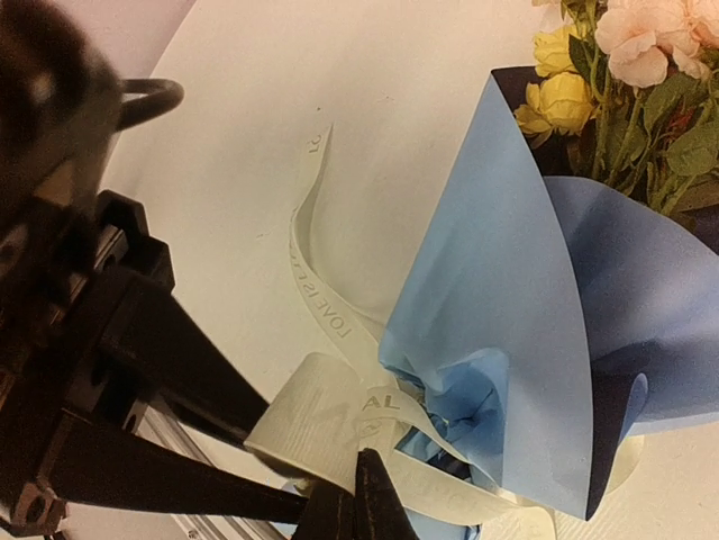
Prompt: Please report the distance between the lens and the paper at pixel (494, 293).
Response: 129 mm, roughly.

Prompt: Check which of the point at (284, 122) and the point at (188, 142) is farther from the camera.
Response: I think the point at (188, 142).

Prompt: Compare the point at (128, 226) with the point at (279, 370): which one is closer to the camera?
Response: The point at (128, 226) is in front.

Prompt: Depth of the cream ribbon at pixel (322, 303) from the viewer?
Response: Around 285 mm.

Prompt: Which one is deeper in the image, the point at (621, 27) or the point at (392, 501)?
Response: Looks like the point at (621, 27).

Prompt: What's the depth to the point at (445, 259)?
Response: The point at (445, 259) sits about 160 mm away.

